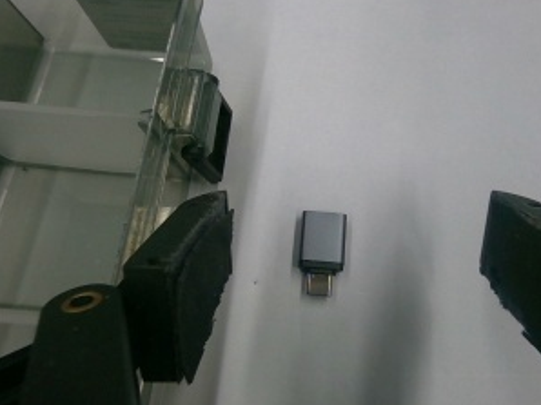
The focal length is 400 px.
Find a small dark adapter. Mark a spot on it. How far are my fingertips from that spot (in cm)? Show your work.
Where the fingertips would meet: pixel (356, 218), depth ≈ 11.4 cm
Small dark adapter: pixel (324, 224), depth ≈ 12.7 cm
Ahead = object depth - fingertip depth = 12.7 - 11.4 = 1.3 cm
Right of the fingertips ≈ -0.9 cm
Down from the fingertips ≈ 0.3 cm
Distance = sqrt(ahead^2 + right^2 + down^2) = sqrt(1.3^2 + (-0.9)^2 + 0.3^2) = 1.6 cm
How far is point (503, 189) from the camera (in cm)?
14.2
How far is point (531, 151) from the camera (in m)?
0.147
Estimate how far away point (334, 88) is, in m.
0.151
